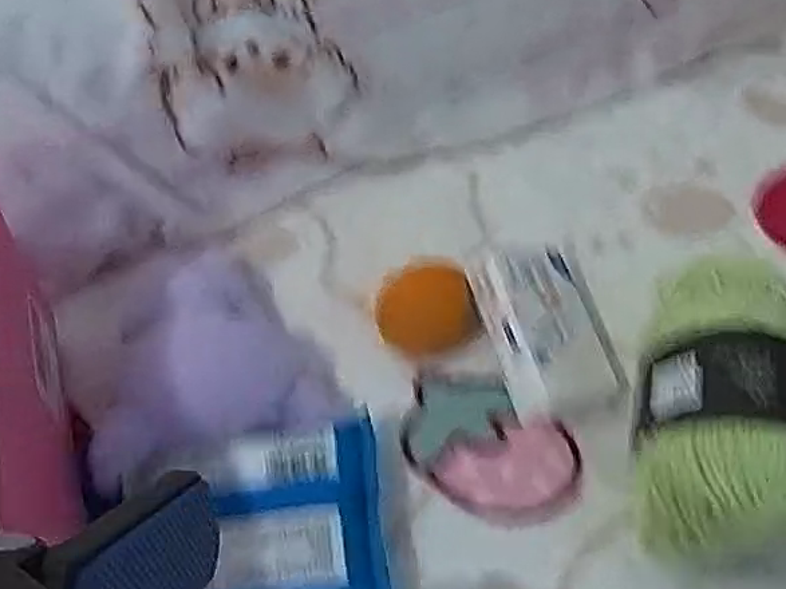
Prompt: A person stands in front of the camera, facing it. Which of their hands, left or right, is farther from the green yarn ball at [730, 441]?
Response: right

Prompt: Pulling the small white carton at [549, 320] to centre it in the picture: is the trailing edge its left or right side?
Response: right

Prompt: If you subtract the horizontal image position of the purple plush toy from that of the orange ball at [425, 304], measured from the left edge, is the result positive?
Response: yes

Prompt: If motion from the green yarn ball at [730, 441]'s position to the blue packet at [308, 534]'s position continued one more equal step, would it end up to the left or right of the blue packet at [308, 534]?
Response: left

Prompt: If a horizontal line sweeps down the photo from its top edge, which would it touch first, the blue packet at [308, 534] or the green yarn ball at [730, 441]?
Response: the green yarn ball

Prompt: To get the orange ball at [425, 304] sliding toward the purple plush toy, which side of it do I hit, right or left, camera view?
Response: right

